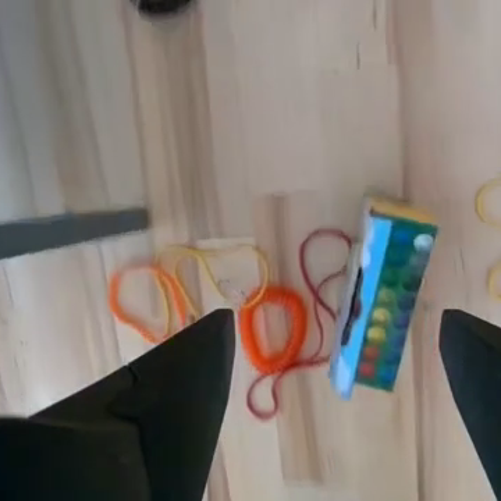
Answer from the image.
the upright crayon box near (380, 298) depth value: 6.7 inches.
